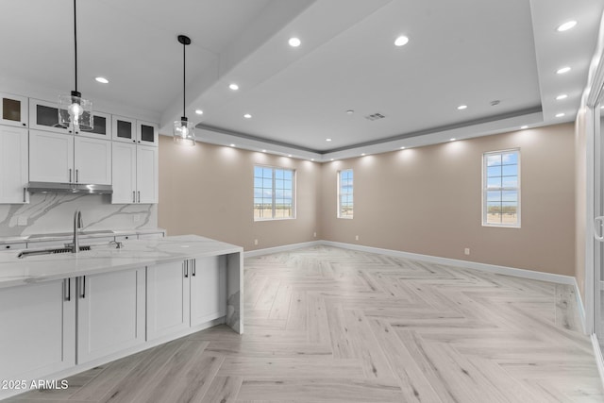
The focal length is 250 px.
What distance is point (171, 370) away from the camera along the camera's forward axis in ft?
6.65

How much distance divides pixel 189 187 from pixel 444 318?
188 inches

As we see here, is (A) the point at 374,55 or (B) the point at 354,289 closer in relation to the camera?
(A) the point at 374,55

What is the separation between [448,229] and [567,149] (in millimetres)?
2246

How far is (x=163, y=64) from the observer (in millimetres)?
2891

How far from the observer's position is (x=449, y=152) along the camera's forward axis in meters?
5.33

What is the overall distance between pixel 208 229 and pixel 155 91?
9.21ft

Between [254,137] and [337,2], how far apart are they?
4569 mm

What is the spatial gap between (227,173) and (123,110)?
2.19m

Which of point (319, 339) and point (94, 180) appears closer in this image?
point (319, 339)

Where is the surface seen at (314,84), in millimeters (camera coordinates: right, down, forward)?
(168, -1544, 3346)

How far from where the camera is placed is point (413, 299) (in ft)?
11.4

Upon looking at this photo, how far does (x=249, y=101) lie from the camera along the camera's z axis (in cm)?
393

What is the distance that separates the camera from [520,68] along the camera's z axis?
294cm

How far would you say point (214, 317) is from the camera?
268 centimetres

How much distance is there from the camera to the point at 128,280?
2.14 m

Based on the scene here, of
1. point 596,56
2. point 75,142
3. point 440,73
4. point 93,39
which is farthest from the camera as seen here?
point 75,142

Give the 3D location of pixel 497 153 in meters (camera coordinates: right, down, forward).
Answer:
(3.73, -0.92, 4.82)

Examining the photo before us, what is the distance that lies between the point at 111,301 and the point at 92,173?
2764 mm

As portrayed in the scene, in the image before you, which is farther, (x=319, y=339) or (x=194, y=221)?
(x=194, y=221)

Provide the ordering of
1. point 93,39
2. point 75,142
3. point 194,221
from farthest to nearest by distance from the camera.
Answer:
point 194,221 > point 75,142 > point 93,39

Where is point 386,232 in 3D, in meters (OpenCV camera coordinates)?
(2.12, 0.78, 6.38)

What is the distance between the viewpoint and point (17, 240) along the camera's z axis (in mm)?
3176
